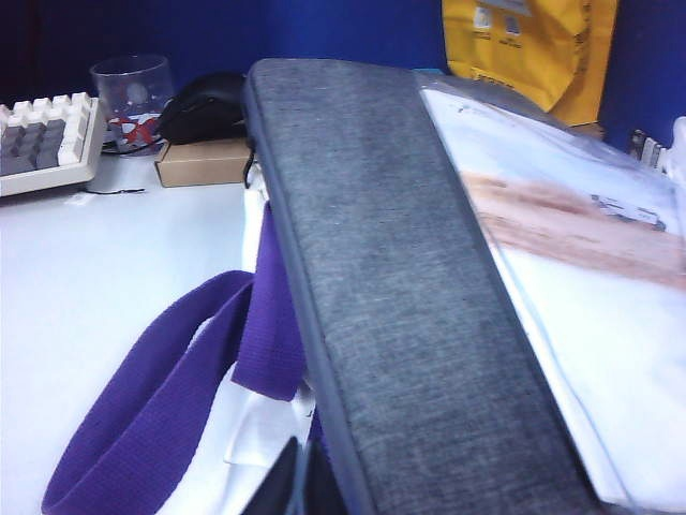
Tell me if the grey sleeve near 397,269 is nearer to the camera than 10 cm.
no

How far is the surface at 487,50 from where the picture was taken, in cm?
49.1 cm

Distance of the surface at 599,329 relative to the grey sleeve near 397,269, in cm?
8.2 cm

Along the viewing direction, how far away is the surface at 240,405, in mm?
264 mm

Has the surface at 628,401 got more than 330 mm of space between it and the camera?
no

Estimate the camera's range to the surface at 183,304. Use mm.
263 mm

